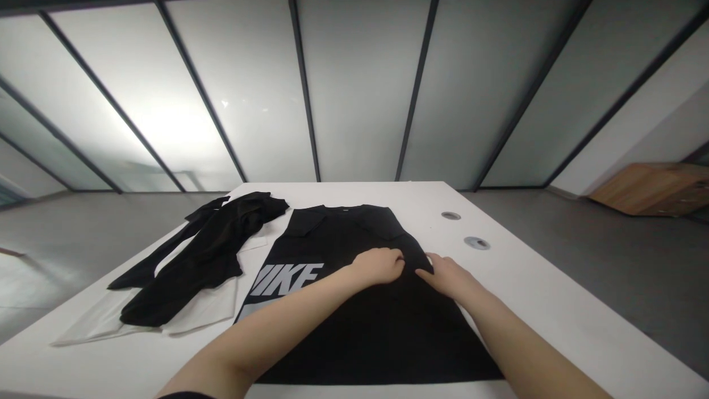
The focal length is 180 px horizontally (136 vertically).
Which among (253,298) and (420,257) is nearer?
(253,298)

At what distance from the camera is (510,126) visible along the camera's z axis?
2047 millimetres

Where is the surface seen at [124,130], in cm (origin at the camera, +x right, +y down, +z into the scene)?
(-263.3, -105.0, 178.0)

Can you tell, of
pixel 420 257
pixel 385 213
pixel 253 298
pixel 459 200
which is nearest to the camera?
pixel 253 298

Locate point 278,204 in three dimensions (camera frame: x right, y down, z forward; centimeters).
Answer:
(-33.6, 2.7, 74.8)

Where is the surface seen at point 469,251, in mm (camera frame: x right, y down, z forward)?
(338, 207, 561)

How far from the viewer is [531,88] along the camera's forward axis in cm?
172.2

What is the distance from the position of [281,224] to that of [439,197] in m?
0.739

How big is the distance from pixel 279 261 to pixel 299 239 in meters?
0.107

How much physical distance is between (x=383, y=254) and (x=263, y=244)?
0.402 meters

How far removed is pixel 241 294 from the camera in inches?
15.56

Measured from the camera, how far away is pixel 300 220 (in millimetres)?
684

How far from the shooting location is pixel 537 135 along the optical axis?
7.144ft

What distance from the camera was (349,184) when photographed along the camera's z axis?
3.437 ft

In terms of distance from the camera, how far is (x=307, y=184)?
1.058 meters

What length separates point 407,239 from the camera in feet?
1.941

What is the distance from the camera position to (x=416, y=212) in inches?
29.92

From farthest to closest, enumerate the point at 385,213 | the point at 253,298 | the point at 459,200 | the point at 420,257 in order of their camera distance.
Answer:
the point at 459,200 > the point at 385,213 > the point at 420,257 > the point at 253,298

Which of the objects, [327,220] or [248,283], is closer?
[248,283]

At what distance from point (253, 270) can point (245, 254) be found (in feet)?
0.295

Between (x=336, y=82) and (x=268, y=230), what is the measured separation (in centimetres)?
178.4

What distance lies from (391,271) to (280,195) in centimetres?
72.4

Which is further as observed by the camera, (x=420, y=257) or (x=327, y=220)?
(x=327, y=220)
